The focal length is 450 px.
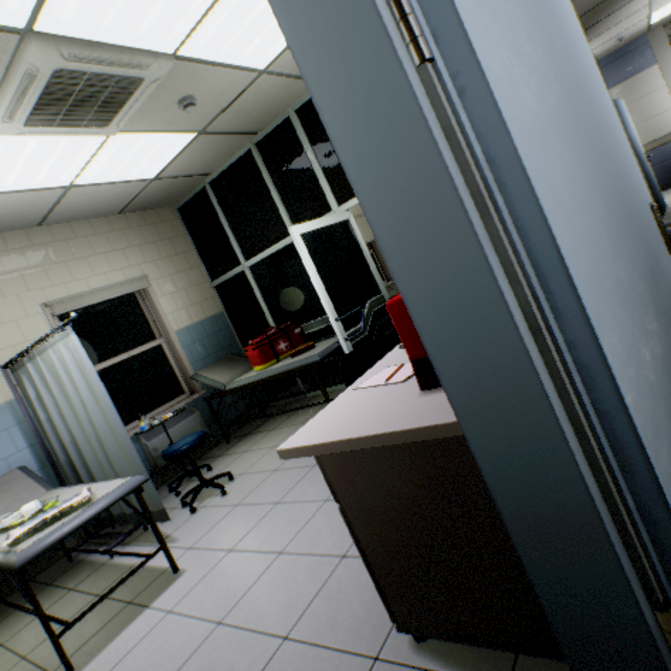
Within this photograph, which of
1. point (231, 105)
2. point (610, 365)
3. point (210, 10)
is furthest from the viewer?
point (231, 105)

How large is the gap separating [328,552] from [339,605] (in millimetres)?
438

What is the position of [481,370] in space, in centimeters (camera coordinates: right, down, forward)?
(30, 7, 94)

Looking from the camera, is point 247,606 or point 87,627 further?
point 87,627

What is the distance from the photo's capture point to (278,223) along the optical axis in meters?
5.63

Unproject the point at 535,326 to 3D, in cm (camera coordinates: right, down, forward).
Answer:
(39, -2, 91)

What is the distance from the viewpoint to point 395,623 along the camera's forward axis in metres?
1.87

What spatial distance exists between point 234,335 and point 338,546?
15.1 feet

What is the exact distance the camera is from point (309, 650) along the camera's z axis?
1.93m

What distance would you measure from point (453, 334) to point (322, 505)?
245cm

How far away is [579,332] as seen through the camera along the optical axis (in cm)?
92

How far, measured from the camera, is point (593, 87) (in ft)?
5.45

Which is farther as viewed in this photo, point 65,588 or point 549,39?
point 65,588

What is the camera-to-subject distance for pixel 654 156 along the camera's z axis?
10267mm

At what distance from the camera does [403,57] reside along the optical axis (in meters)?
0.82

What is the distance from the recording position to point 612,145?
5.26 feet

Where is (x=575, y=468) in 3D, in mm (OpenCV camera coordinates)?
(464, 257, 912)

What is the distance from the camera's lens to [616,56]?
9.96 metres

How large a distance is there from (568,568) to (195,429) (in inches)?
208

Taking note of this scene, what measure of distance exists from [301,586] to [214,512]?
5.53ft

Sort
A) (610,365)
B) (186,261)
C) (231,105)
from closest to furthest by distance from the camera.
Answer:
(610,365), (231,105), (186,261)

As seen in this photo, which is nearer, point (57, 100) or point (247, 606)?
point (247, 606)

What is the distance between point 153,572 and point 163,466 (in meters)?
2.18
